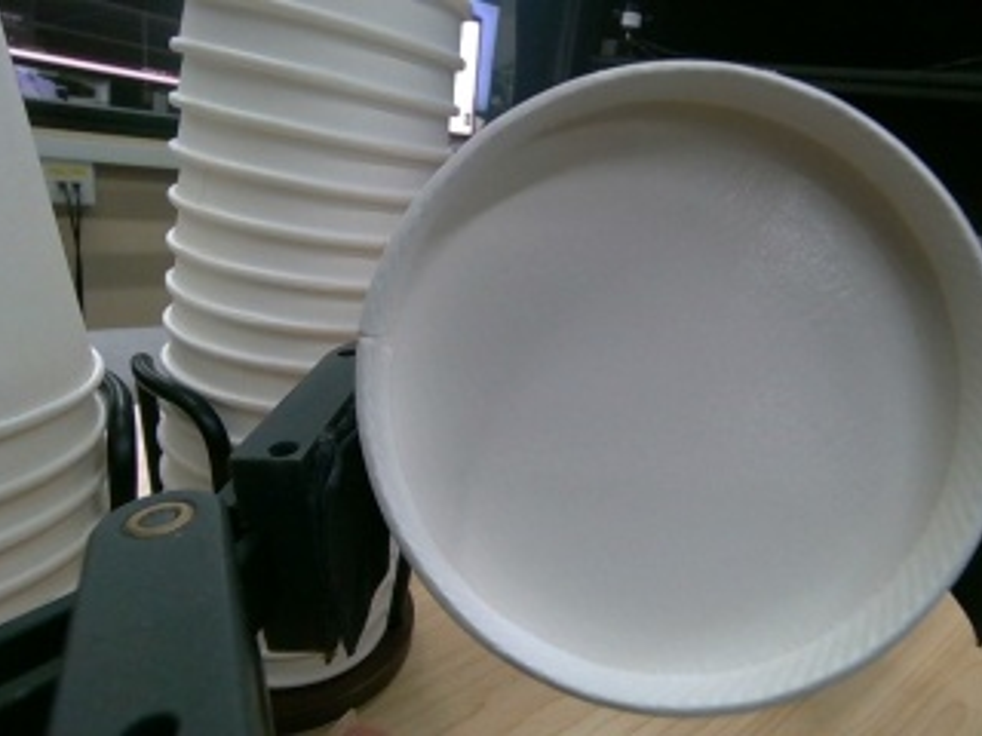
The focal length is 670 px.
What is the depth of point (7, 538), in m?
0.16
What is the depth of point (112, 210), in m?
1.35
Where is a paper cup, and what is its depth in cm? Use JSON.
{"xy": [685, 360], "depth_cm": 7.9}
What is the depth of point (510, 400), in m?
0.08
